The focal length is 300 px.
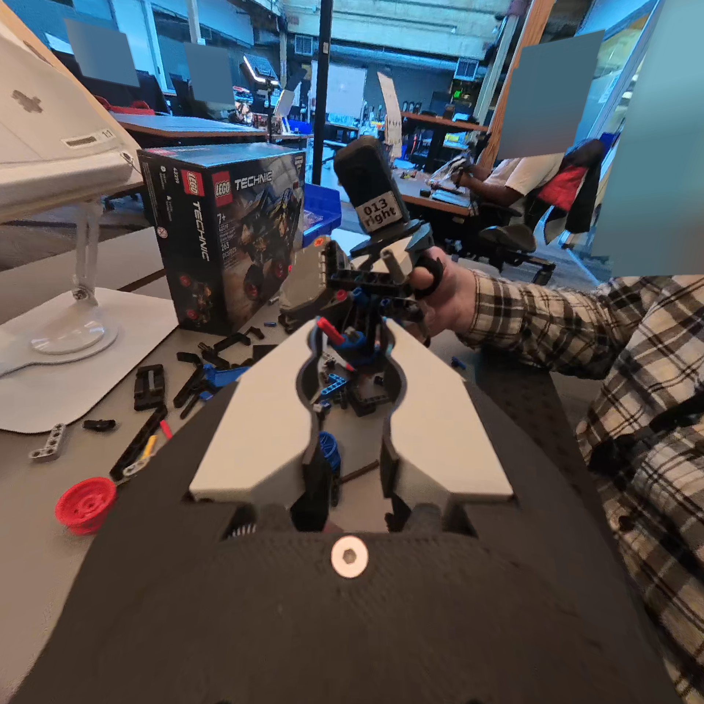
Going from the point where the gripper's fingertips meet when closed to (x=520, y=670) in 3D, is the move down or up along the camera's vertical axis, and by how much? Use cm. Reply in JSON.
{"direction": "down", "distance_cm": 5.7}

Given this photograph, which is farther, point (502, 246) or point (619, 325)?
point (502, 246)

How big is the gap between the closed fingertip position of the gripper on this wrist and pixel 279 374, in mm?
65

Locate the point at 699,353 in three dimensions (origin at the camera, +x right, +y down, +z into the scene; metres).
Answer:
(0.294, 0.001, 0.250)

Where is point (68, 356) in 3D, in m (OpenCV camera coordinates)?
(-0.294, 0.005, 0.306)

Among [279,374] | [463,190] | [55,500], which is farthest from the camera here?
[463,190]

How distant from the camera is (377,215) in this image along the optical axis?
0.296m

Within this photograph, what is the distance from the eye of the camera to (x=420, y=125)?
8.075 ft

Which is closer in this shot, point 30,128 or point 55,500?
point 55,500

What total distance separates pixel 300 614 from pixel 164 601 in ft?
0.068

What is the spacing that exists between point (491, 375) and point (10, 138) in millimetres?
494

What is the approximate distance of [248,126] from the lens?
2.794 metres

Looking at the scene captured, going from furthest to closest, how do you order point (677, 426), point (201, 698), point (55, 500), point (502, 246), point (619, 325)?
point (502, 246) → point (619, 325) → point (677, 426) → point (55, 500) → point (201, 698)

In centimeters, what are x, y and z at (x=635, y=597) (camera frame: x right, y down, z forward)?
(19.2, 16.7, 20.0)

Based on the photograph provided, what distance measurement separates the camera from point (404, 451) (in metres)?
0.072

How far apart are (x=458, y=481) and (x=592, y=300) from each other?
42.0 centimetres

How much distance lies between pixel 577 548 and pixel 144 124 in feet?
8.504

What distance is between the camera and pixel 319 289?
147 millimetres

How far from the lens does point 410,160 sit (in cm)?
488.1

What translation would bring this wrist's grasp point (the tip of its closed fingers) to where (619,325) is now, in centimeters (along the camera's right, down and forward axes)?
(31.2, -1.5, 19.2)

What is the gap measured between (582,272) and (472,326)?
3.758m

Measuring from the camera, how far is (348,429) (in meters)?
0.297

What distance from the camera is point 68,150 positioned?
263 millimetres

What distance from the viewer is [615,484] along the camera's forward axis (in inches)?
10.55

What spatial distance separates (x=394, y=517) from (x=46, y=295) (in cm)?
51.4

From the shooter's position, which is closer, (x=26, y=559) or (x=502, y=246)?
(x=26, y=559)

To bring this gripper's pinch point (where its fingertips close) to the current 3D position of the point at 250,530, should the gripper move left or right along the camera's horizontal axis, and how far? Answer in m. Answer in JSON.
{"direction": "left", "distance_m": 0.022}
